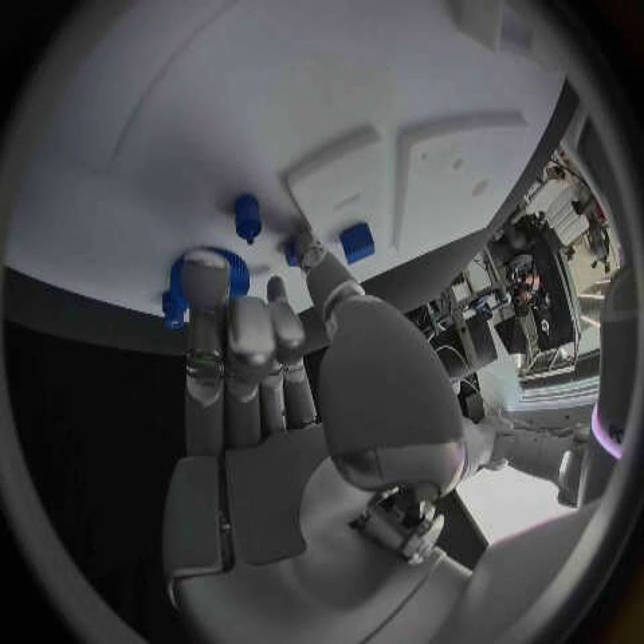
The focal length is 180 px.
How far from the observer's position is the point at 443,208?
4.86 inches

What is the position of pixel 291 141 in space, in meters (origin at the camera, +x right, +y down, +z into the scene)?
(-0.012, -0.067, 0.068)

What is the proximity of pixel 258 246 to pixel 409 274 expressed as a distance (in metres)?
0.240

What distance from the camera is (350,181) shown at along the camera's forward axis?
0.284 ft

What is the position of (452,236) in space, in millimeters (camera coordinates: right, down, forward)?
(169, -85, 180)

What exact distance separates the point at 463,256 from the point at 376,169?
304 millimetres

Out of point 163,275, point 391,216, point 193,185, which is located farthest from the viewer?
point 391,216

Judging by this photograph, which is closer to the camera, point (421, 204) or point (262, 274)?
point (421, 204)

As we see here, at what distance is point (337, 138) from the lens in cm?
7.2

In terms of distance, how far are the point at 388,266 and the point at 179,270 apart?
21.6cm

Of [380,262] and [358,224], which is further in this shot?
[380,262]

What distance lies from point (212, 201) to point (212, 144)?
27 millimetres

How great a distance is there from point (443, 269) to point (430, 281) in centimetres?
4.7

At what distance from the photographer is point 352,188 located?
0.091m

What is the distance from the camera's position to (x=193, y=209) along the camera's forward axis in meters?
0.078

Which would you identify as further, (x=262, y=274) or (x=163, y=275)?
(x=262, y=274)

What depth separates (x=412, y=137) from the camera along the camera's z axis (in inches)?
2.73

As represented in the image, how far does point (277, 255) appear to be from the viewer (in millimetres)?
137

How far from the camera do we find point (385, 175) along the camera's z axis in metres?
0.095

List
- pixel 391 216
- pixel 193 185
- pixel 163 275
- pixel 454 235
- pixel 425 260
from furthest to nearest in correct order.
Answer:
pixel 425 260 → pixel 454 235 → pixel 391 216 → pixel 163 275 → pixel 193 185

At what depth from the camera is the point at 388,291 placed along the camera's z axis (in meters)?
0.319

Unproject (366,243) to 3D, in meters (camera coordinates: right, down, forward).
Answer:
(0.033, -0.042, 0.114)

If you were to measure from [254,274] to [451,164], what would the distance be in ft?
0.539
